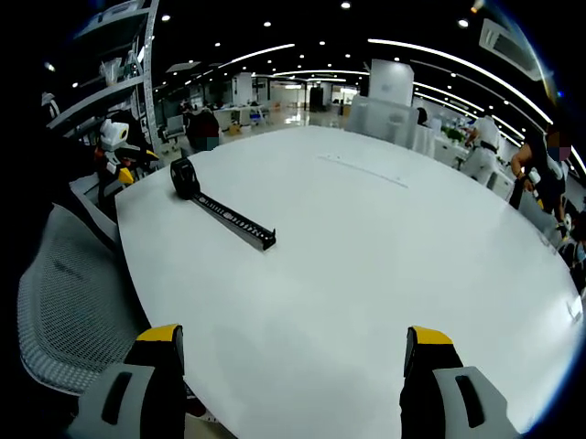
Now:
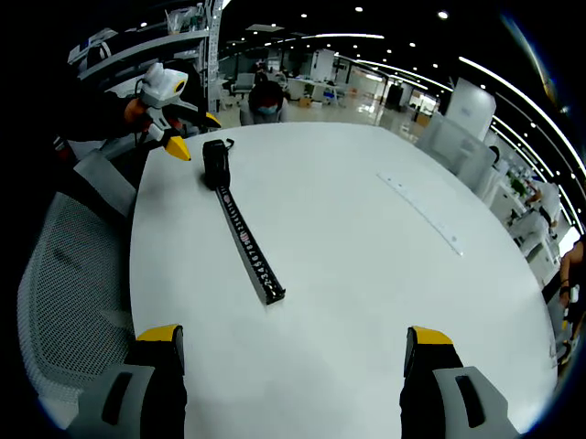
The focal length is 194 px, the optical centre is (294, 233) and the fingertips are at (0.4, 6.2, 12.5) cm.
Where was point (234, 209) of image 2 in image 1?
[212, 203]
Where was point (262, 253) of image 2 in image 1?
[247, 219]
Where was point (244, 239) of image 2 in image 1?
[227, 216]
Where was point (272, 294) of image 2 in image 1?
[266, 240]
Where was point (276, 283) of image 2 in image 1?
[266, 232]
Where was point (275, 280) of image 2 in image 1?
[264, 230]
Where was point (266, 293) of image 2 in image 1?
[261, 240]
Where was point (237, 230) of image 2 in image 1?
[219, 213]
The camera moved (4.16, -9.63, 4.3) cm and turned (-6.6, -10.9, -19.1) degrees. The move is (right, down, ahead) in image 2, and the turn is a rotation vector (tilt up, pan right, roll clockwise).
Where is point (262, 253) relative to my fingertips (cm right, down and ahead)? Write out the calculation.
Same point in image 1: (247, 219)
Lens distortion: small
With the camera's turn undone = (247, 219) rotated by (6.6, 10.9, 19.1) degrees = (294, 189)
Shift in y = 189 - 253 = -64 px
Pixels from centre = 189 - 233 = -44 px
Depth = (focal length * move down - pixels from centre * move ahead) / shift = (194 * (-9.63) - (-44) * 4.3) / (-64) = (-1868.22 - (-189.2)) / (-64) = -1679.02 / (-64) = 26.2 cm
Right of the camera = (x - centre x) * depth / focal length = (262 - 294) * 26.2 / 194 = -4.3 cm
Down from the camera = (y - centre y) * depth / focal length = (253 - 233) * 26.2 / 194 = 2.7 cm
Offset = (right, down, depth) - fingertips = (-4.3, 2.7, 26.2) - (0.4, 6.2, 12.5) = (-4.7, -3.5, 13.7) cm
Between the fingers? no
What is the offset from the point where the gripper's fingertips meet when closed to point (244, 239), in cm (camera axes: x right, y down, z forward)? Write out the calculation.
Same point in image 1: (227, 216)
Lens distortion: small
With the camera's turn undone = (227, 216) rotated by (6.6, 10.9, 19.1) degrees = (277, 180)
Shift in y = 180 - 239 = -59 px
Pixels from centre = 180 - 233 = -53 px
Depth = (focal length * move down - pixels from centre * move ahead) / shift = (194 * (-9.63) - (-53) * 4.3) / (-59) = (-1868.22 - (-227.9)) / (-59) = -1640.32 / (-59) = 27.8 cm
Right of the camera ≈ -7.4 cm
Down from the camera ≈ 0.8 cm
Offset = (right, down, depth) - fingertips = (-7.4, 0.8, 27.8) - (0.4, 6.2, 12.5) = (-7.8, -5.4, 15.3) cm
Between the fingers? no
